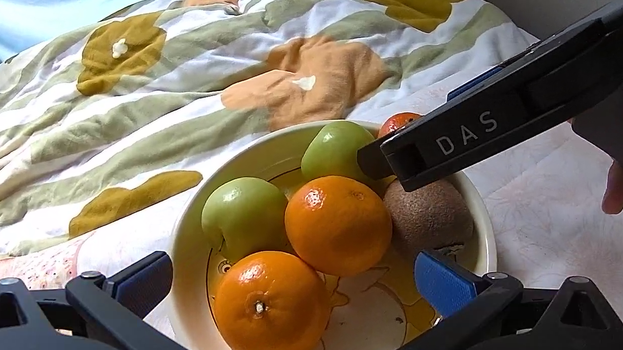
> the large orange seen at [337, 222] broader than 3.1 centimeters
yes
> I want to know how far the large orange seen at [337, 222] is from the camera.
around 19.6 centimeters
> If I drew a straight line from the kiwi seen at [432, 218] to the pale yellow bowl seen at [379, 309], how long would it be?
around 6.3 centimeters
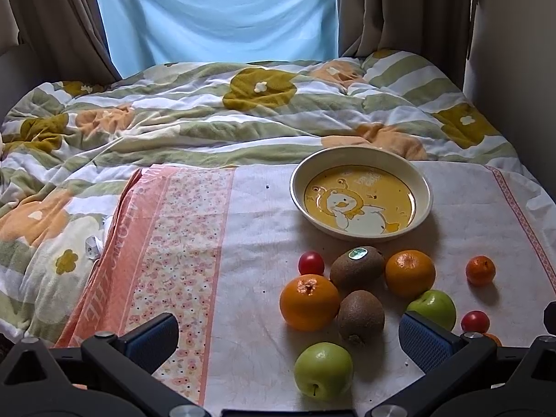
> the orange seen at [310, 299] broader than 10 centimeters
no
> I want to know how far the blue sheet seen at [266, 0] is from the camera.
around 132.5 centimeters
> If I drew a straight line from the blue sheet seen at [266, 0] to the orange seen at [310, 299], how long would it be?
around 154.3 centimeters
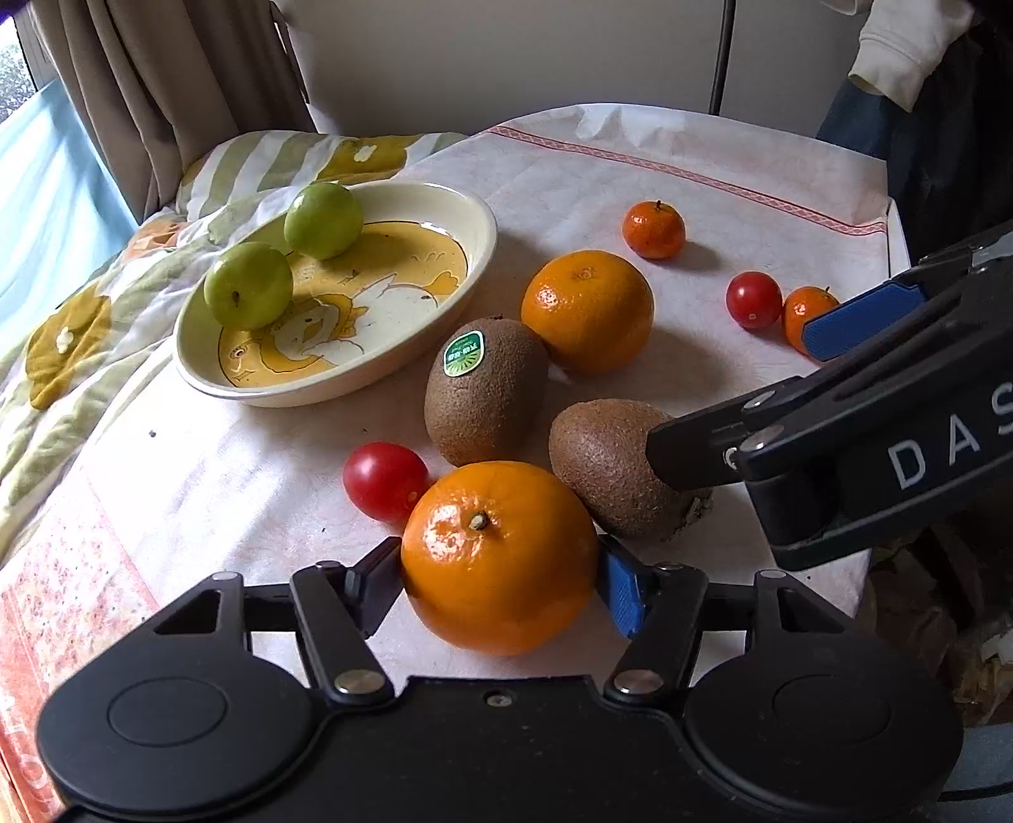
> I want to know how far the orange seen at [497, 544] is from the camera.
around 11.8 centimeters
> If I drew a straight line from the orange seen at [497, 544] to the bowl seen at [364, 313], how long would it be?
around 18.1 centimeters
